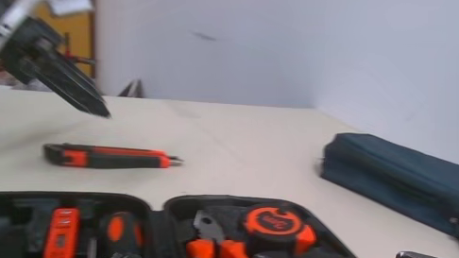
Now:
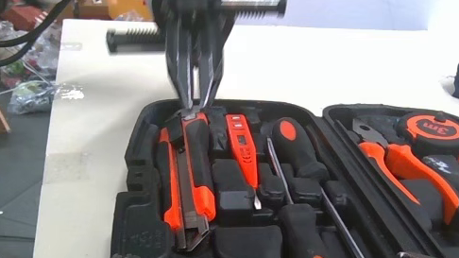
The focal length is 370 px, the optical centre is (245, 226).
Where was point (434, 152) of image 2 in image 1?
[268, 248]
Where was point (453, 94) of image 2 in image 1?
[321, 174]
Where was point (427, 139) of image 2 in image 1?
[262, 234]
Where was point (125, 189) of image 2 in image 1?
out of view
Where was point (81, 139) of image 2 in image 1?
out of view
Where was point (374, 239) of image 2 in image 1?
out of view
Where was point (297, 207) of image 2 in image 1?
out of view
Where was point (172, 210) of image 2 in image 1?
out of view
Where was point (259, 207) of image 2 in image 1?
out of view
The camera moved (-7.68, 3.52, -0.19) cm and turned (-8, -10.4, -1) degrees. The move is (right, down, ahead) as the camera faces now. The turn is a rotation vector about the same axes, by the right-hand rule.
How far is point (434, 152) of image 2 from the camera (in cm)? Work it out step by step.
In image 1: (268, 248)
Lens distortion: small
Corrected for the turn = (268, 248) rotated by (8, 10.4, 1) degrees = (337, 197)
Disparity in x = 337 - 434 = -97 px
Pixels from centre = 337 - 245 = 92 px
Depth = (focal length * move right - pixels from centre * move ahead) / disparity = (370 * (-7.68) - 92 * (-0.19)) / (-97) = (-2841.6 - (-17.48)) / (-97) = -2824.12 / (-97) = 29.1 cm
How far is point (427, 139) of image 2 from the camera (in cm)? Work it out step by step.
In image 1: (262, 234)
Lens distortion: small
Corrected for the turn = (262, 234) rotated by (8, 10.4, 1) degrees = (331, 182)
Disparity in x = 331 - 427 = -96 px
Pixels from centre = 331 - 245 = 86 px
Depth = (focal length * move right - pixels from centre * move ahead) / disparity = (370 * (-7.68) - 86 * (-0.19)) / (-96) = (-2841.6 - (-16.34)) / (-96) = -2825.26 / (-96) = 29.4 cm
